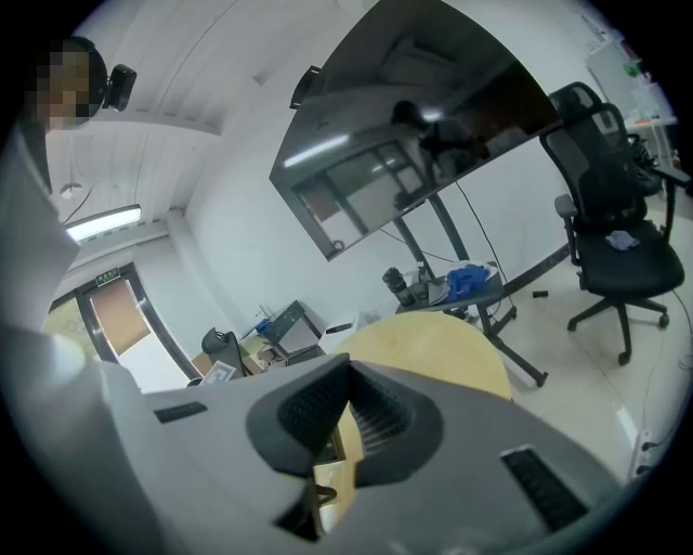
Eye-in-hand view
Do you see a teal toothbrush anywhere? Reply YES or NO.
NO.
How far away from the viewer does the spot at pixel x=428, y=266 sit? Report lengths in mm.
758mm.
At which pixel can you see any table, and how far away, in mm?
x=433, y=341, 338mm
